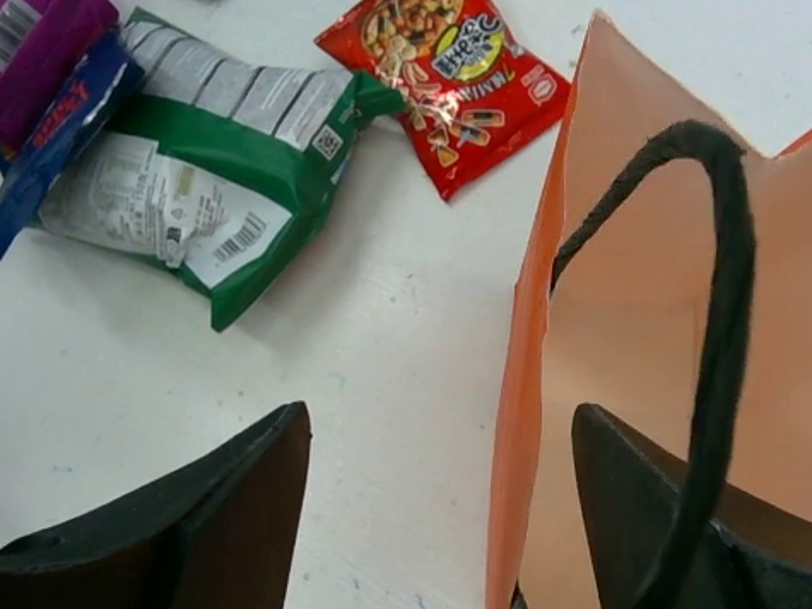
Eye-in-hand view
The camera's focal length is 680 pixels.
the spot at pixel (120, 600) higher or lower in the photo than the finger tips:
lower
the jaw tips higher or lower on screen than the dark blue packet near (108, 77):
lower
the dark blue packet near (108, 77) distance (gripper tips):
35.8 cm
